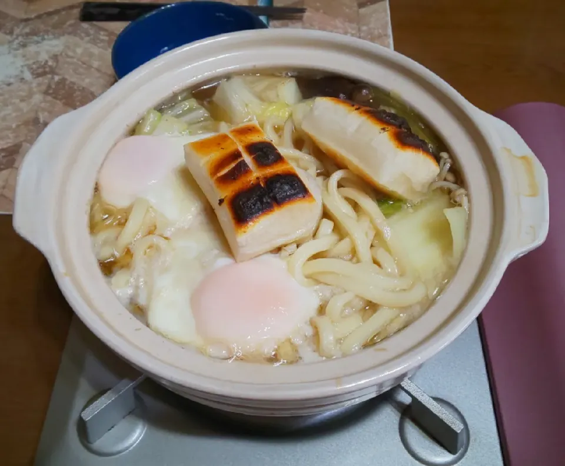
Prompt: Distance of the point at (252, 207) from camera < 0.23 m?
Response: No

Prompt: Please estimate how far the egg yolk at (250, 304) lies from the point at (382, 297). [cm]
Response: 5.3 cm

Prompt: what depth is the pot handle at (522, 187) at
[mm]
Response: 330 mm

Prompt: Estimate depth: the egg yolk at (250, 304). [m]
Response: 0.320 m

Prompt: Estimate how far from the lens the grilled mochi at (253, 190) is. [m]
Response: 0.318 m

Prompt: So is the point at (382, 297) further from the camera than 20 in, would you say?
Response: No

